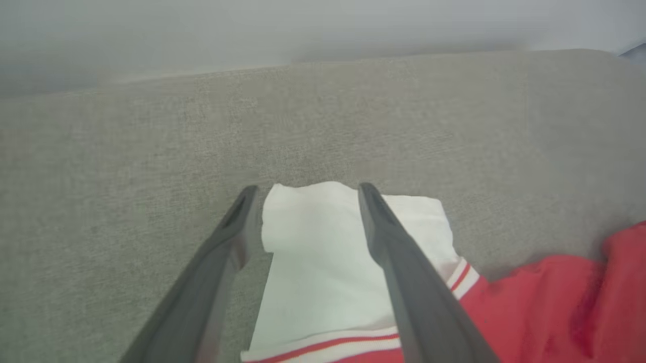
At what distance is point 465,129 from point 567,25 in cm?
40.5

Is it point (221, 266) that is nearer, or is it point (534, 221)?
point (221, 266)

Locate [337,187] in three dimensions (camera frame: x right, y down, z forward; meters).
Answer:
(0.012, 0.011, 0.192)

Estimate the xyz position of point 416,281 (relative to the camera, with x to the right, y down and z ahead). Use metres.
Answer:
(0.025, 0.028, 0.064)

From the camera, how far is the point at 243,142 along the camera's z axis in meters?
0.20

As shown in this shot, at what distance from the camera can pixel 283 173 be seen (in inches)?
7.74

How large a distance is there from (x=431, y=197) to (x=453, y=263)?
5.6 centimetres

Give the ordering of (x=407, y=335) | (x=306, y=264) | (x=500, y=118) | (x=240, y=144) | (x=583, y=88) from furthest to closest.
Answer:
(x=583, y=88) → (x=500, y=118) → (x=240, y=144) → (x=306, y=264) → (x=407, y=335)

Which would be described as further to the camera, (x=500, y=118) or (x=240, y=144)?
(x=500, y=118)

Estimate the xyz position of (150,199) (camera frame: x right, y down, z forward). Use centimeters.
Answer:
(-12.0, 1.8, 17.1)

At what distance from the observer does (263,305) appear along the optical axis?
0.531ft

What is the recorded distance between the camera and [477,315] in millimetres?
179

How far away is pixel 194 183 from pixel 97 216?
0.209ft

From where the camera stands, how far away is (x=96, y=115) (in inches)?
7.38

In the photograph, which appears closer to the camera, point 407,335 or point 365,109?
point 407,335

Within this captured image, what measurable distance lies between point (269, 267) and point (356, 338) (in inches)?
2.88

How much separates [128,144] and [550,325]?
0.36 metres

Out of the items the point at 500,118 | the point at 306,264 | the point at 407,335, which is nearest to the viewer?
the point at 407,335

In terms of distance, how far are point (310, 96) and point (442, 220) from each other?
16.0 cm

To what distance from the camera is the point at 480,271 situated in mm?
203

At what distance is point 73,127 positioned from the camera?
7.08 inches

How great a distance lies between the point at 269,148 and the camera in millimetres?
203

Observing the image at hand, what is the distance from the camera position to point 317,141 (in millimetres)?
214
